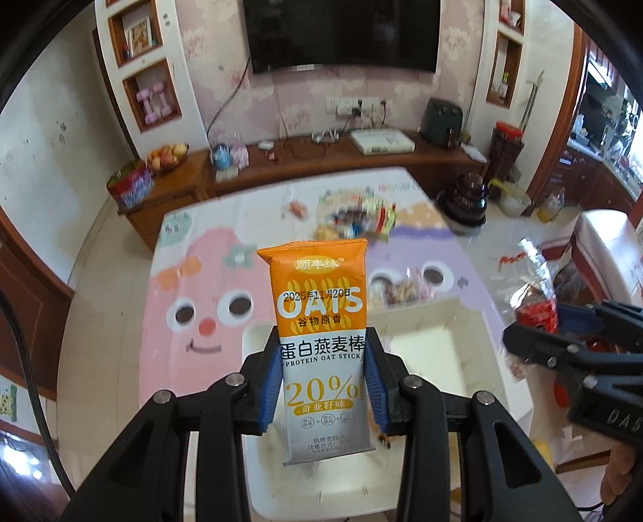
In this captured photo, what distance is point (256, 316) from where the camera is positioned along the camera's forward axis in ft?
1.279

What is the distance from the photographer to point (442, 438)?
0.046 metres

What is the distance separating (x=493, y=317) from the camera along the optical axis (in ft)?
1.170

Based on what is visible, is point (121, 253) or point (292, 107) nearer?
point (292, 107)

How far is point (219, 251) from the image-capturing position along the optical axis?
1.549 ft

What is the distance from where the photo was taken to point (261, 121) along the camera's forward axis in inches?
49.09

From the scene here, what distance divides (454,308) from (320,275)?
29.5cm

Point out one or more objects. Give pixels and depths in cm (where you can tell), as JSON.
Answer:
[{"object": "orange-and-white oat stick packet", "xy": [322, 321], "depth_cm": 10.2}, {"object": "white divided tray", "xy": [418, 341], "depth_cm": 34.6}, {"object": "red-label packet", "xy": [537, 305]}]

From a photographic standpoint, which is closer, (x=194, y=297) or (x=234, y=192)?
(x=194, y=297)

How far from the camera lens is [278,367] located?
0.302 ft

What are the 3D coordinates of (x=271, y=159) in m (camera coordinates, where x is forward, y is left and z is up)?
(1.223, 0.262, 0.610)

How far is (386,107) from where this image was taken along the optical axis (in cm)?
128.0

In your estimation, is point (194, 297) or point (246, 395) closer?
point (246, 395)

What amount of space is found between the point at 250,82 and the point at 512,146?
1686 millimetres

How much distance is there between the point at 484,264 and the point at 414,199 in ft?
3.322

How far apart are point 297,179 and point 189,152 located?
0.677 meters

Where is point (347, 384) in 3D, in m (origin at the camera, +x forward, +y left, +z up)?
(0.100, -0.012, -0.049)

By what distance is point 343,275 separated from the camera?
0.344 feet
